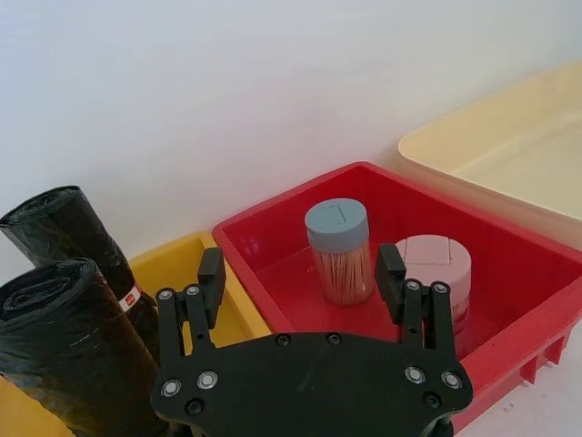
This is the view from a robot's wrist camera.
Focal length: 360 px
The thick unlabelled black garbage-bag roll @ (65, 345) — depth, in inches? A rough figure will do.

I'd say 5 inches.

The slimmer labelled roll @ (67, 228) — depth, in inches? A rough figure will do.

I'd say 9 inches.

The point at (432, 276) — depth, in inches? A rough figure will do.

I'd say 8 inches.

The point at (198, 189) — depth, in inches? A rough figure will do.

I'd say 13 inches.

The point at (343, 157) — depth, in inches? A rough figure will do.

I'd say 16 inches.

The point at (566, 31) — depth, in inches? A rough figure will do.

I'd say 19 inches.

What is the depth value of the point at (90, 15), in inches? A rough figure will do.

Its depth is about 10 inches.

